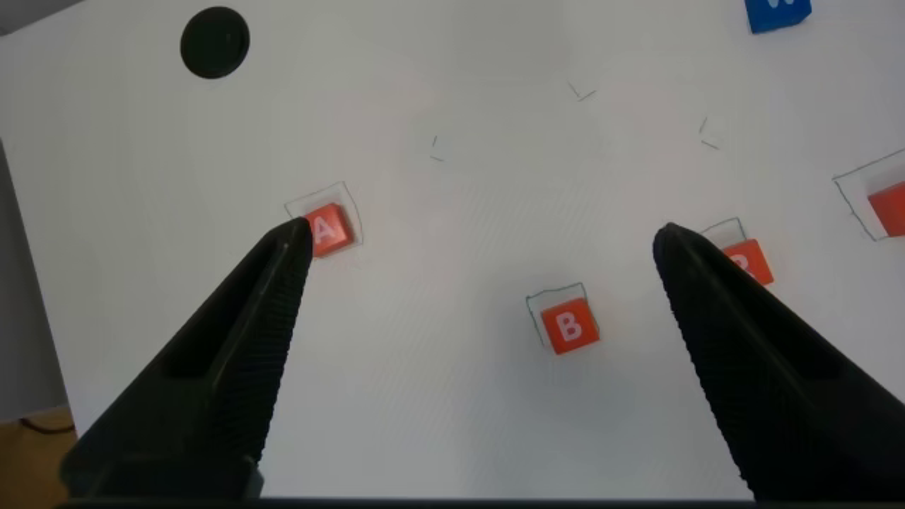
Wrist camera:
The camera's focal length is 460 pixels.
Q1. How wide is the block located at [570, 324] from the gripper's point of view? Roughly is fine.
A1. 0.03 metres

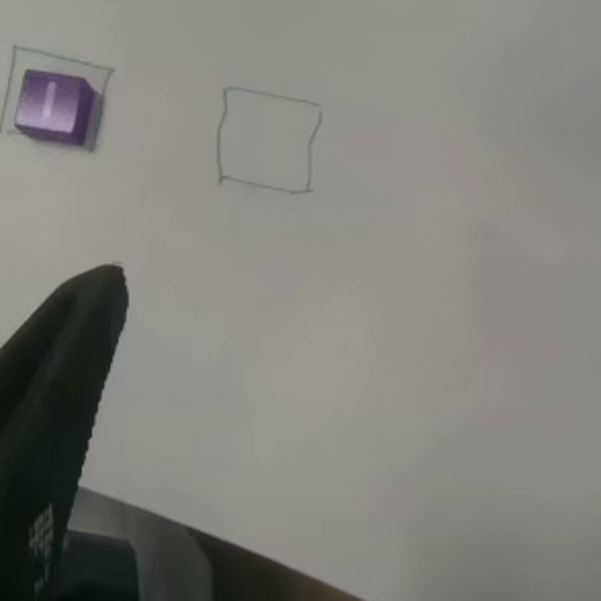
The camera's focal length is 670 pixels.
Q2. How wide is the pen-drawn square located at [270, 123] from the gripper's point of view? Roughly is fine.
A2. 0.05 metres

